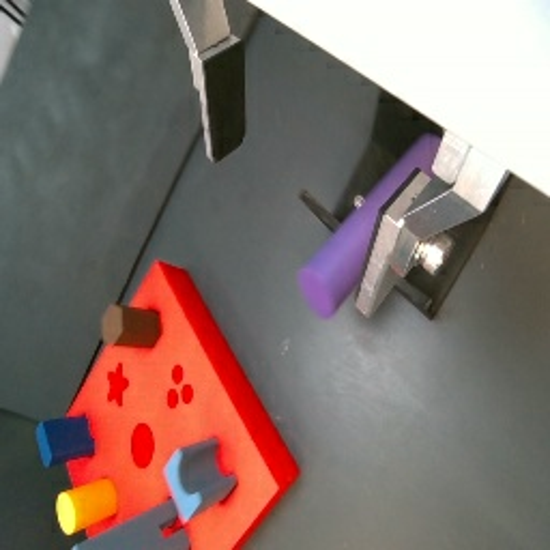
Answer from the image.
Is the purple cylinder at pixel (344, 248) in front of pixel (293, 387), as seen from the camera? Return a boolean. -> true
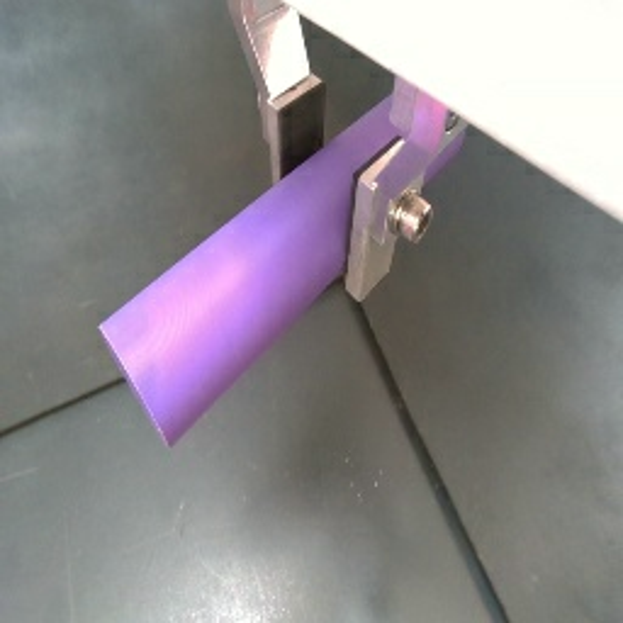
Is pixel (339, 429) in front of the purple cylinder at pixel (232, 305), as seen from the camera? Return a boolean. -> false
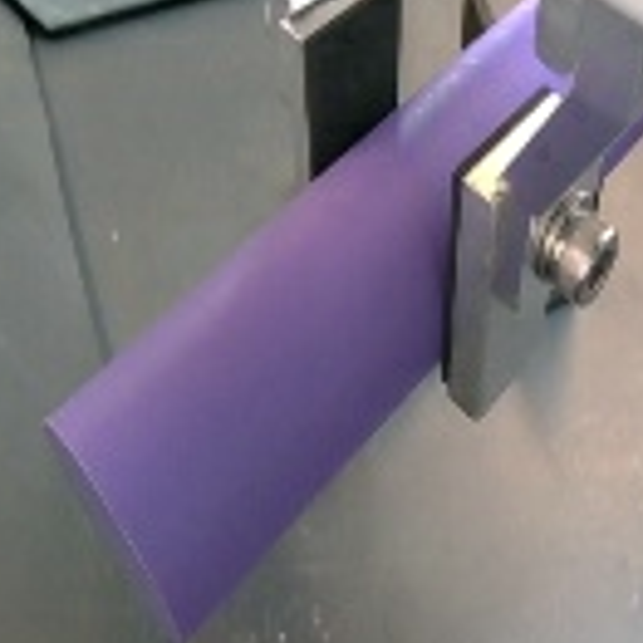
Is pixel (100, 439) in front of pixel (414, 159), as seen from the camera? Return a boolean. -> true
